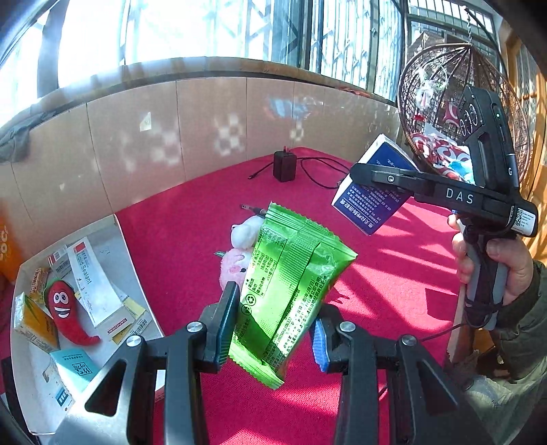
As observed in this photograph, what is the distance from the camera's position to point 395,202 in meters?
0.16

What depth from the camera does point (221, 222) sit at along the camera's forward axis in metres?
0.36

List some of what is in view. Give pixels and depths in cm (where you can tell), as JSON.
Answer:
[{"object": "hanging wicker chair", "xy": [444, 113]}, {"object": "red chilli toy", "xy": [65, 312]}, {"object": "white tray", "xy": [137, 274]}, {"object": "sealant box", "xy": [92, 277], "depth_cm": 17.7}, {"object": "green snack packet", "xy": [291, 284], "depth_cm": 8.9}]

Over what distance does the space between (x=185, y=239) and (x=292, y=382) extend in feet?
0.85

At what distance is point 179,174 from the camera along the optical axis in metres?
0.46

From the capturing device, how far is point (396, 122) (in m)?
1.57

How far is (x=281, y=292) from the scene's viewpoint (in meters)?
0.09

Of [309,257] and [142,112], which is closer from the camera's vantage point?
[309,257]

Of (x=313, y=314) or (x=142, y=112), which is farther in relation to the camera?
(x=142, y=112)

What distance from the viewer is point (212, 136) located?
1.558 feet

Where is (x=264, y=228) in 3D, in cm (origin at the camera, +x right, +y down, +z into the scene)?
(-0.3, -0.2, 9.8)

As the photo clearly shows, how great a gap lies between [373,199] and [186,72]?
491mm

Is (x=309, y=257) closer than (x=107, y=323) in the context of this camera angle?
Yes

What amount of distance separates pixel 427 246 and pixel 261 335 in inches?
15.04

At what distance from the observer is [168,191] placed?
44.2 cm

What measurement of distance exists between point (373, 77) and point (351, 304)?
159.8cm

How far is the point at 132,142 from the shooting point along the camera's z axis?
1.102 ft

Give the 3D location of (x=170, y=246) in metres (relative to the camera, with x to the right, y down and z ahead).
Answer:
(-0.158, 0.022, 0.306)
